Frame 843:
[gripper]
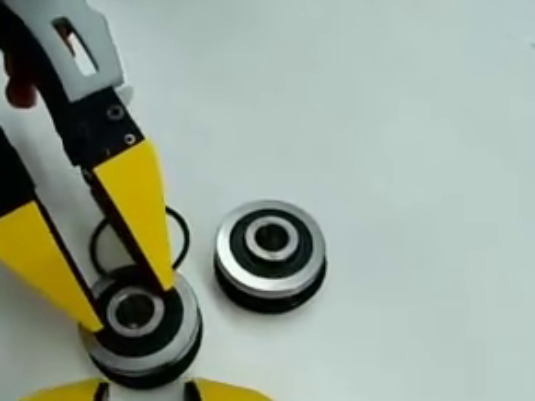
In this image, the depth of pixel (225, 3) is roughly 35.1 centimeters.
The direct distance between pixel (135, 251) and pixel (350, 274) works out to 8.8 centimeters.
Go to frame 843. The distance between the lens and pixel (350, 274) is 16.0 centimeters.
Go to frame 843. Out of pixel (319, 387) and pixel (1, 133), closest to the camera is pixel (1, 133).
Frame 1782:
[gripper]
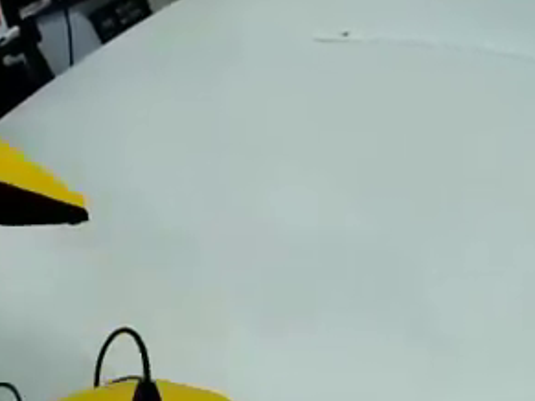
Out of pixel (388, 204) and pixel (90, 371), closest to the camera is pixel (90, 371).
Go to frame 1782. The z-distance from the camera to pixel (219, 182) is 27.1 centimeters.
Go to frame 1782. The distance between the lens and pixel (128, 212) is 26.6 centimeters.
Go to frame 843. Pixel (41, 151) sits 19.4 centimeters from the camera.
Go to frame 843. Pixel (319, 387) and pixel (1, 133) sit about 14.2 centimeters from each other.
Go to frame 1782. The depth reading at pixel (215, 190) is 26.6 centimeters.
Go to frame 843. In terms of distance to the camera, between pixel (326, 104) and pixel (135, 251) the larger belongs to pixel (326, 104).
